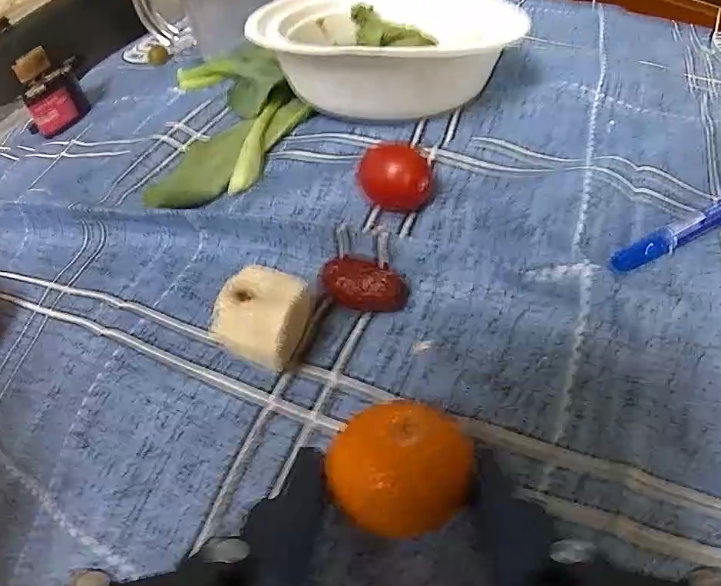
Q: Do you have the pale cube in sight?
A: yep
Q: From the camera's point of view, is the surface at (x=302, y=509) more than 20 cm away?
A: nope
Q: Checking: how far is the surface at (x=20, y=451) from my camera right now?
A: 14.9 cm
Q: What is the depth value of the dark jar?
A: 35.2 cm
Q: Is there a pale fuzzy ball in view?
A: nope
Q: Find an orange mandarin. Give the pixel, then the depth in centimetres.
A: (x=398, y=468), 9.8 cm
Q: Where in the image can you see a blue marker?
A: (x=699, y=223)
